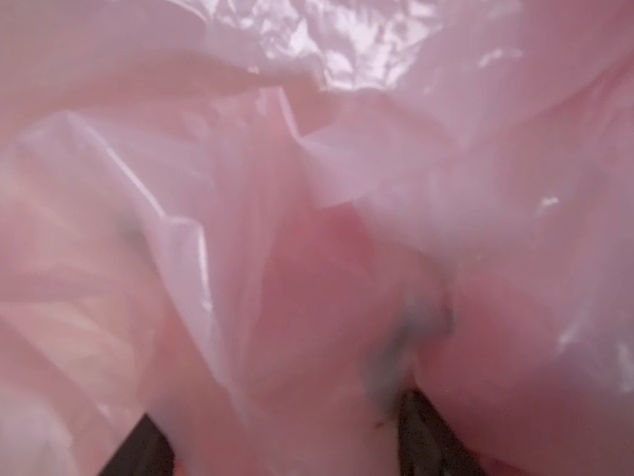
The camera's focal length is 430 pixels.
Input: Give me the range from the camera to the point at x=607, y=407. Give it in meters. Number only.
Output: 0.091
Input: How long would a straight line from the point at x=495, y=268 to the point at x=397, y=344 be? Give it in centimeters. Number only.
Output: 2.5
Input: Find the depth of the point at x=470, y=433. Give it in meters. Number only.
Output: 0.096
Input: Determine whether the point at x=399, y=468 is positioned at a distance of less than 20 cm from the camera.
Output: Yes
